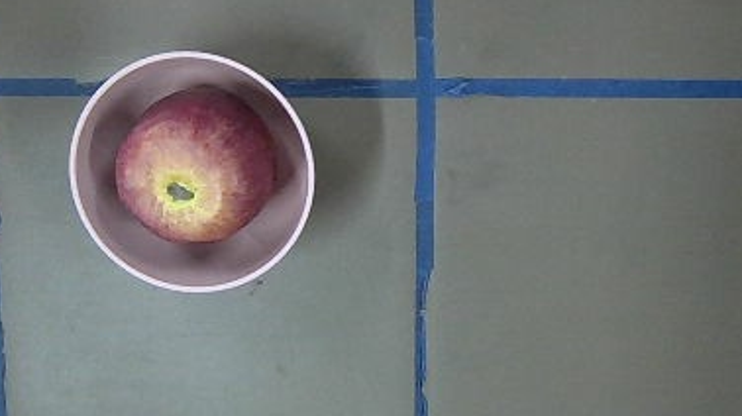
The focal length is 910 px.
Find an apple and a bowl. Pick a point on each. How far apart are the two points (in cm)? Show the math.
Apple: at (195, 165), depth ~ 44.4 cm
Bowl: at (183, 267), depth ~ 47.5 cm
Offset across the image ~ 5.5 cm
Depth offset = 47.5 - 44.4 = 3.1 cm
Straight-line distance = sqrt(offset across the image**2 + depth offset**2) = sqrt(5.5**2 + 3.1**2) = 6.3 cm
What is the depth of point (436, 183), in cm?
50.6
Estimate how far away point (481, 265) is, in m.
0.514
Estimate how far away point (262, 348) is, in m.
0.522
